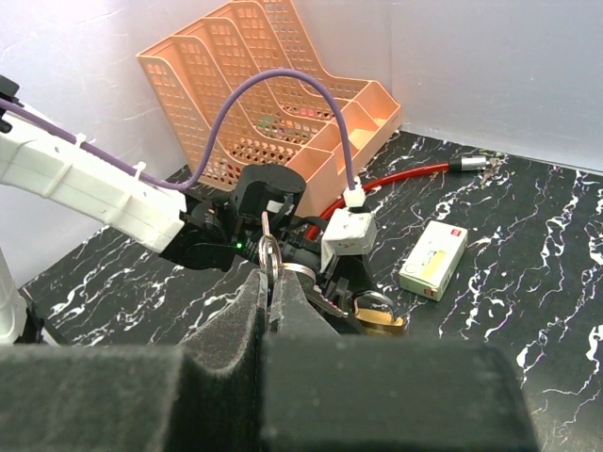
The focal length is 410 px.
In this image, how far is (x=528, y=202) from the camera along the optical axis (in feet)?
2.095

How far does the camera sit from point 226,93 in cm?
74.9

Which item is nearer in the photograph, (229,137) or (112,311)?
(112,311)

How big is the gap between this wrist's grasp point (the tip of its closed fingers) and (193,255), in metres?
0.307

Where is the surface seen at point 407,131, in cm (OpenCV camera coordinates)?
(21.8, -19.4, 84.5)

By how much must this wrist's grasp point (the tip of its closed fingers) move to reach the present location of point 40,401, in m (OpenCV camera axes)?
(-0.009, -0.006, -0.119)

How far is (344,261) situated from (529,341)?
241 mm

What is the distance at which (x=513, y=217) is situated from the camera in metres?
0.624

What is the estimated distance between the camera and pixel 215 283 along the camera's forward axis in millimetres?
652

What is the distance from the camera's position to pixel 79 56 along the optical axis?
74.0 cm

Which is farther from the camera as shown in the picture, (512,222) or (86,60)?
(86,60)

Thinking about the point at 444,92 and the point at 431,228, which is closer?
the point at 431,228

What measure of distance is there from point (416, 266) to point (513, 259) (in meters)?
0.141

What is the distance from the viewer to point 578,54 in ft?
1.945

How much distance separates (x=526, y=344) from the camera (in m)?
0.482

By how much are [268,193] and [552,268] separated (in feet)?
1.305

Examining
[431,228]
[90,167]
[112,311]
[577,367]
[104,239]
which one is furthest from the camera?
[104,239]

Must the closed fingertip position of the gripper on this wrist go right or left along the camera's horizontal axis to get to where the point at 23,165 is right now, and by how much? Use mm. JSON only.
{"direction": "left", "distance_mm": 219}

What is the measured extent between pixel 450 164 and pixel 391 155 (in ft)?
0.393

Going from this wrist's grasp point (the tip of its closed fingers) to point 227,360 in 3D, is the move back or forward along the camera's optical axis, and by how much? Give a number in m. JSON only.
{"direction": "back", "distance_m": 0.083}

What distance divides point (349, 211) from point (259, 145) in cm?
43.1

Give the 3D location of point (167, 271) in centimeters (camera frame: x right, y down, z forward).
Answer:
(-23.1, 7.9, 69.7)

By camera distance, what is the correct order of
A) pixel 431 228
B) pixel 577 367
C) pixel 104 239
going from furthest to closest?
1. pixel 104 239
2. pixel 431 228
3. pixel 577 367

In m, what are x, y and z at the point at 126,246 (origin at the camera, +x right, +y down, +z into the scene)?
(-0.332, 0.039, 0.767)

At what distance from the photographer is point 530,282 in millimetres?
538

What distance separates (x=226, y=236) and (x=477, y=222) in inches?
15.67

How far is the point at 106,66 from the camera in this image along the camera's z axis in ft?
2.559
